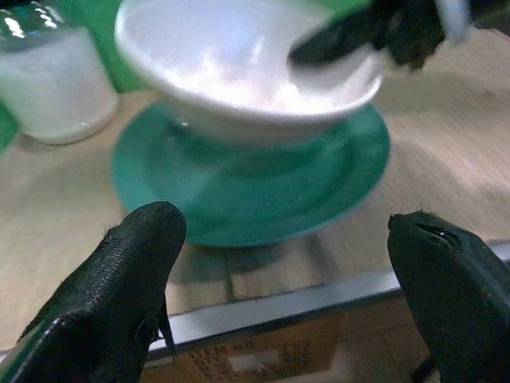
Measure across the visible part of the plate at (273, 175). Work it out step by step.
True size ≈ 19.3 cm
Endpoints: (112, 174), (380, 176)
Apparent size = √((380 − 112)² + (176 − 174)²) = 268 px
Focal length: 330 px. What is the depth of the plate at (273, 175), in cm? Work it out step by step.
Distance = focal length × true size / apparent size = 330 × 19.3 / 268 = 23.8 cm
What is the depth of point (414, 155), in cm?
27.0
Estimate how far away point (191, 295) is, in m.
0.203
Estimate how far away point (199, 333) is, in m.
0.188
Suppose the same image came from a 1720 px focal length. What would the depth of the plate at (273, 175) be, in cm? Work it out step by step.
Distance = focal length × true size / apparent size = 1720 × 19.3 / 268 = 123.9 cm
